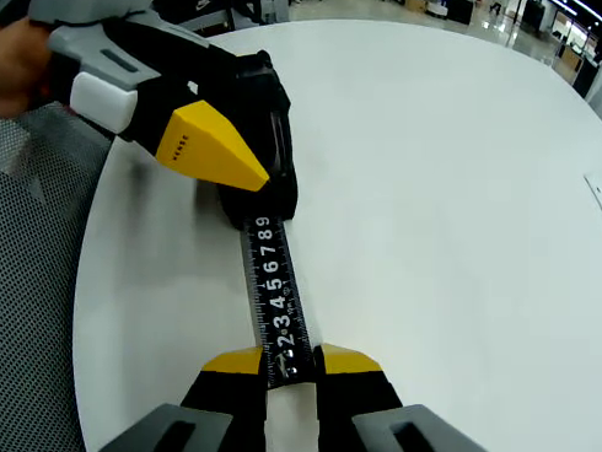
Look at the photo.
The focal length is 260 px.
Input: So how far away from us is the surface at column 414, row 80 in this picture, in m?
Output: 0.258 metres
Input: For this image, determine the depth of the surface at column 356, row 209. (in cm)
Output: 16.9 centimetres
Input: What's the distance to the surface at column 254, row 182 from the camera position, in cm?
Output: 11.6 centimetres
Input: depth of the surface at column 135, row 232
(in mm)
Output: 163 millimetres
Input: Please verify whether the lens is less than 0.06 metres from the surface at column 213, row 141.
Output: no
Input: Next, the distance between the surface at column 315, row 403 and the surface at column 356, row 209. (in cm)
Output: 12.0 centimetres
